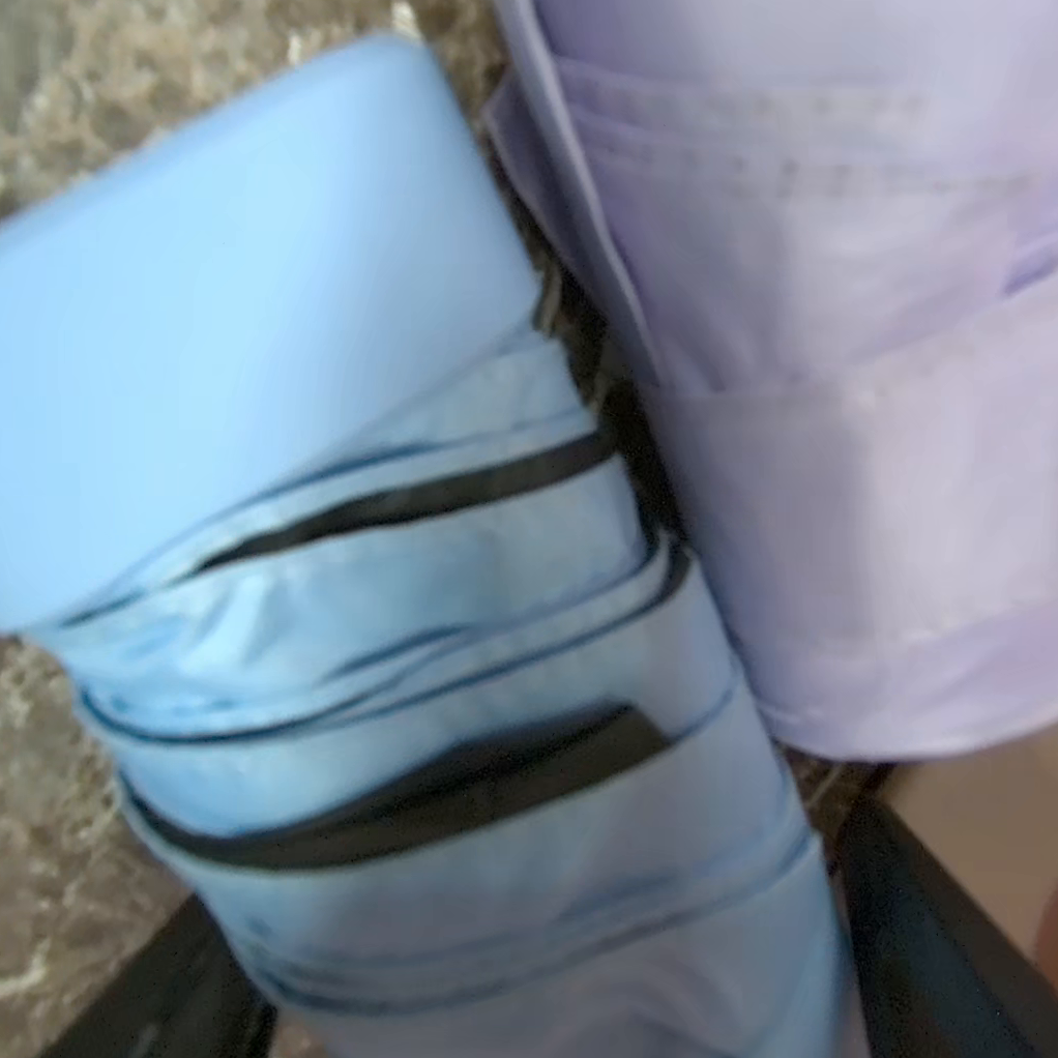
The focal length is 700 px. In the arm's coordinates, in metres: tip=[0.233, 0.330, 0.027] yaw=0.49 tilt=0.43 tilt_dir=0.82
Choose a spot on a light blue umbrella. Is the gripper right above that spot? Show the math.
Light blue umbrella: at (250, 479)
Going straight down, the gripper lands at: (572, 859)
Gap right in the picture ≈ -0.035 m
Gap up in the picture ≈ 0.060 m
Picture right, in the arm's axes = (cos(yaw), sin(yaw)) = (cos(0.49), sin(0.49)) = (0.882, 0.471)
Picture up, in the arm's axes = (-sin(yaw), cos(yaw)) = (-0.471, 0.882)
Move = gap right * picture right + gap up * picture up = -0.035 * (0.882, 0.471) + 0.060 * (-0.471, 0.882) = (-0.059, 0.036) m
New position = tip + move = (0.233, 0.330) + (-0.059, 0.036) = (0.174, 0.366) m
Distance to move = sqrt((-0.059)^2 + 0.036^2) = 0.069 m
Lined up (within 0.02 m)? 0.069 >= 0.02, so no
